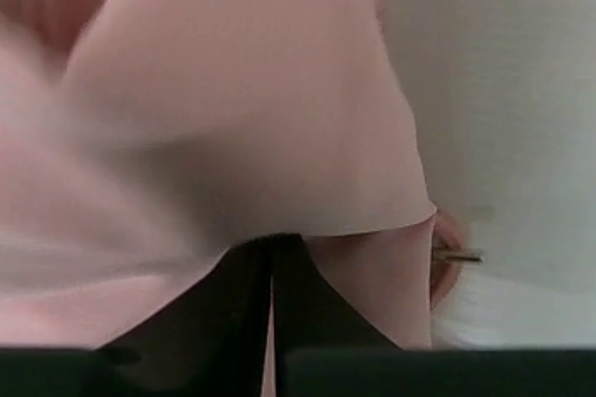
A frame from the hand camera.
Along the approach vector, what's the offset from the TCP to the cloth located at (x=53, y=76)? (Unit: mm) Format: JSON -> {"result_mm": 9}
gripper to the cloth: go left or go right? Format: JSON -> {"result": "left"}
